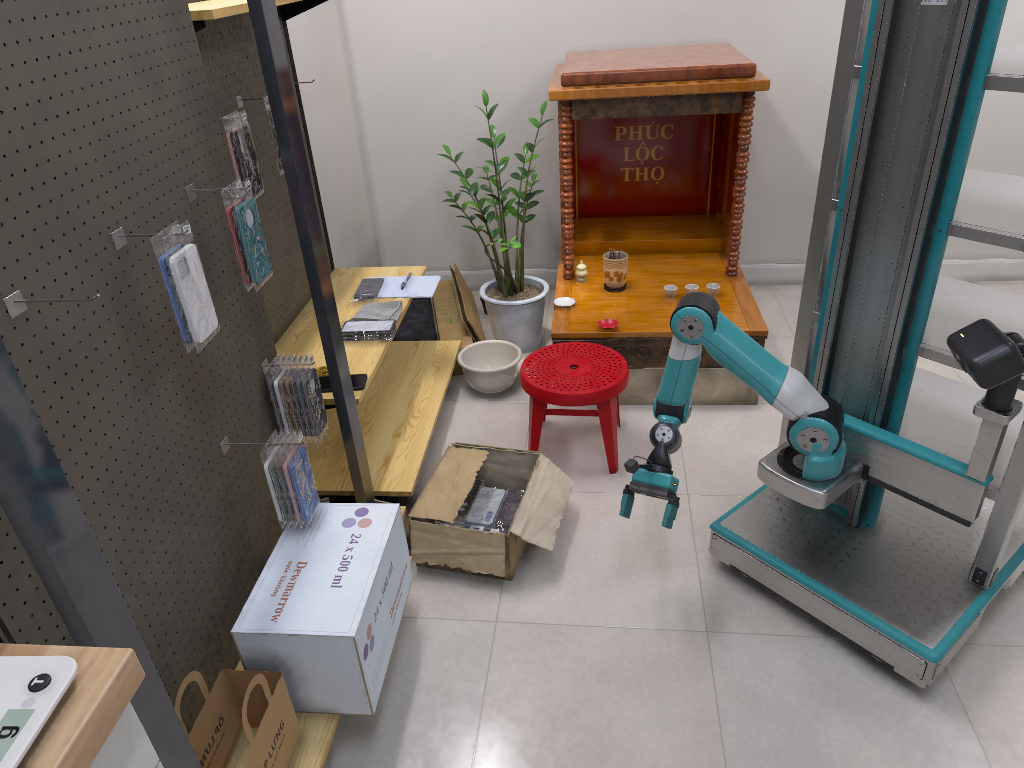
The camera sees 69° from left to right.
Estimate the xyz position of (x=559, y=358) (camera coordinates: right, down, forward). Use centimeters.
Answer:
(14.8, -7.9, 229.3)

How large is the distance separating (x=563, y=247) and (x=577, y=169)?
0.57m

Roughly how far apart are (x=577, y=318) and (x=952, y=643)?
1450mm

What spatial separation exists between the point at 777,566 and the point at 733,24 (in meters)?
2.16

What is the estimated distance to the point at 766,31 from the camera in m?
2.86

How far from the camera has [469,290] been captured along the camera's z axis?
341.3 centimetres

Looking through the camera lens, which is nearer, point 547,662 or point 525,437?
point 547,662

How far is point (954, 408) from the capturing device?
176.7 cm

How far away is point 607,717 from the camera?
155.7 centimetres

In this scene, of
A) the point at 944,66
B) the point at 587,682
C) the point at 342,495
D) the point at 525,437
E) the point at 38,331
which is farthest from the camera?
the point at 525,437

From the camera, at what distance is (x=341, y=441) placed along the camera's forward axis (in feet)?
7.46

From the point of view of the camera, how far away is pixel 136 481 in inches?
48.51

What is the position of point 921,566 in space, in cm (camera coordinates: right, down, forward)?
(93.1, 41.5, 167.8)

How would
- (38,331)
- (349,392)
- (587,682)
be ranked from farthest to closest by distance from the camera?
(349,392) > (587,682) > (38,331)

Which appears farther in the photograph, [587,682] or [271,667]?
[587,682]

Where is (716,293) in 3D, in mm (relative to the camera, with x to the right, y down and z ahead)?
(725, -321, 2617)

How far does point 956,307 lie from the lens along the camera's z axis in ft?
5.42

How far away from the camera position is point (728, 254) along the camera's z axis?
2725 mm

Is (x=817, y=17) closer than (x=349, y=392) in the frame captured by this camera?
No

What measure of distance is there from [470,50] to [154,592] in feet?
8.09

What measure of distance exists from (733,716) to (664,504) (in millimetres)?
680

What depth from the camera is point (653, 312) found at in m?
2.55

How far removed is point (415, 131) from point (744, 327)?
5.484 ft
